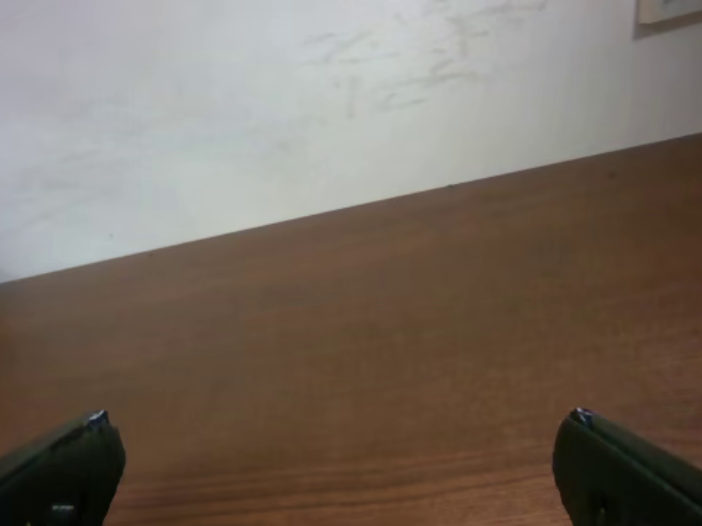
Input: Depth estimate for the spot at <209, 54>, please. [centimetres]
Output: about 53.2 centimetres
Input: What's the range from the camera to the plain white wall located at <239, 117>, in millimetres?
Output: about 567 millimetres
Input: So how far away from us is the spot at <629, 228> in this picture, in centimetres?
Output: about 44.4 centimetres
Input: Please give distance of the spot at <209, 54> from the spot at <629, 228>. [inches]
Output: about 18.7 inches
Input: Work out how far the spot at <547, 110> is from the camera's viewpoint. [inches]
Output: about 22.5 inches
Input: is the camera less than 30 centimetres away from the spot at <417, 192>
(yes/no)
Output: no
